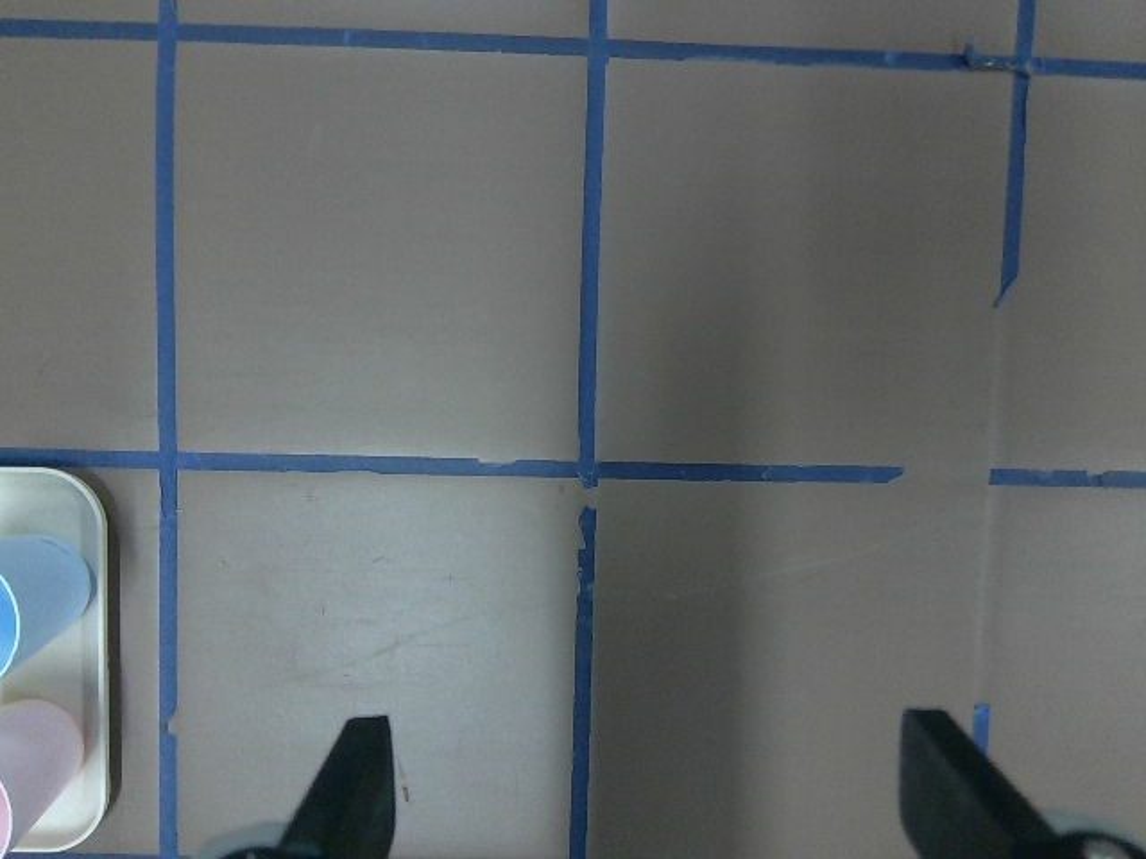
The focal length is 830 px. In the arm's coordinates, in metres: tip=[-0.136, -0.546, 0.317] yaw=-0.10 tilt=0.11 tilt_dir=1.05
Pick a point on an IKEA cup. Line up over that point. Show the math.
IKEA cup: at (45, 577)
Where the gripper would land: (581, 523)
Offset right in the image ≈ -0.275 m
Offset up in the image ≈ -0.013 m
Image right, in the arm's axes = (cos(yaw), sin(yaw)) = (cos(-0.10), sin(-0.10)) = (0.995, -0.100)
Image up, in the arm's axes = (-sin(yaw), cos(yaw)) = (0.100, 0.995)
Move = offset right × image right + offset up × image up = -0.275 × (0.995, -0.100) + (-0.013) × (0.100, 0.995) = (-0.275, 0.015) m
New position = tip + move = (-0.136, -0.546) + (-0.275, 0.015) = (-0.411, -0.531) m
Distance to move = √((-0.275)² + 0.015²) = 0.275 m
Lined up before the move (within 0.02 m)? 0.275 ≥ 0.02, so no
